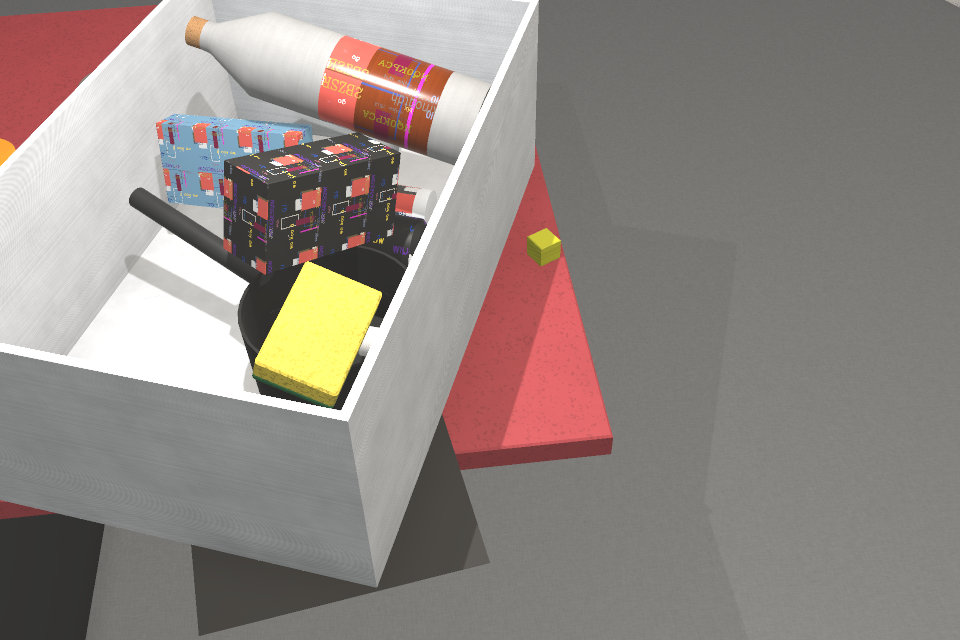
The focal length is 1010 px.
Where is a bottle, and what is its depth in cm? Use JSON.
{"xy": [346, 81], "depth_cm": 97.9}
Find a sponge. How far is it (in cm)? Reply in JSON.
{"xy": [317, 335], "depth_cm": 86.0}
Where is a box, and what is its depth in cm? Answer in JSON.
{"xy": [309, 200], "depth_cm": 92.3}
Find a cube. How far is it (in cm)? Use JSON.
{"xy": [543, 247], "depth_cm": 110.1}
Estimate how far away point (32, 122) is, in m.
1.333
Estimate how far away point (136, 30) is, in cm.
106.1
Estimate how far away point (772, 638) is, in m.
1.674
